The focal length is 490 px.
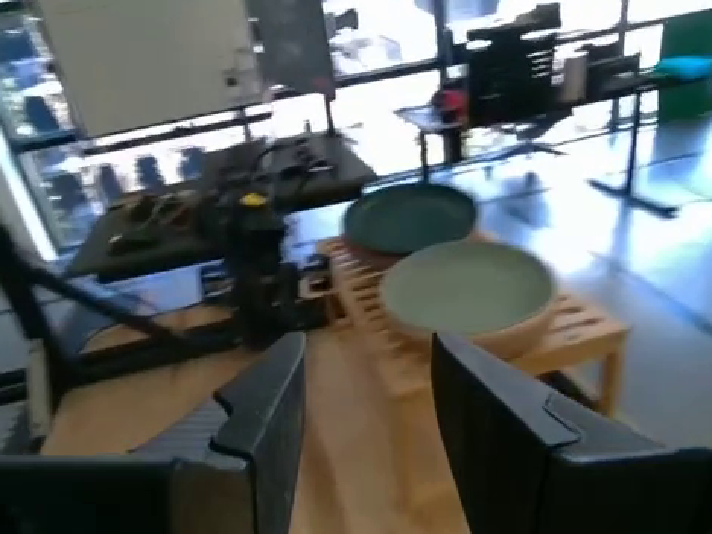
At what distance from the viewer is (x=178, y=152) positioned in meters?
3.38

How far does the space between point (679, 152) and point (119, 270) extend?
4106 mm

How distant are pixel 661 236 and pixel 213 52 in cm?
281.8

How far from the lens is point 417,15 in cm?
364.7

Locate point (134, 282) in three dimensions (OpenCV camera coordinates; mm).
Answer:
(-531, 36, 1146)

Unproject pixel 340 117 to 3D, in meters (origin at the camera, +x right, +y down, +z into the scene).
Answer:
(-0.129, -1.155, 3.817)

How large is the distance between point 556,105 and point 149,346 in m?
2.29

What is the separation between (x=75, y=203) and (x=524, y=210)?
10.331 feet

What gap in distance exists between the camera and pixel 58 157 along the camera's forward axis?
3282mm

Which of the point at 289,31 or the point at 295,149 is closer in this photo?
the point at 295,149

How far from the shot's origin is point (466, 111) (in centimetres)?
237.0

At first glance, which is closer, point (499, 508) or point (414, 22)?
point (499, 508)

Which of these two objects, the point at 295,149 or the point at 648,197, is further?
the point at 648,197

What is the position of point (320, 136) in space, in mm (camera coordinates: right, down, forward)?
(-115, -414, 1556)

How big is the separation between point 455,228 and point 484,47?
187.1 cm

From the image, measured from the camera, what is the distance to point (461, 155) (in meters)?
3.72

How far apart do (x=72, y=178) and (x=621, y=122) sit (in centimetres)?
436.9

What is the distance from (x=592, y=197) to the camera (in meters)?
3.42

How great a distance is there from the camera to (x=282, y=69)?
3119 mm

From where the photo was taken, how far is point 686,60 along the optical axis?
273.1 cm

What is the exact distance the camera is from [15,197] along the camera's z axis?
3.19 metres

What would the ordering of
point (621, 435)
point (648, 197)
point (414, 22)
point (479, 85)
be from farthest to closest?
1. point (414, 22)
2. point (648, 197)
3. point (479, 85)
4. point (621, 435)

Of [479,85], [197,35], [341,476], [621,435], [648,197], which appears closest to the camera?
[621,435]
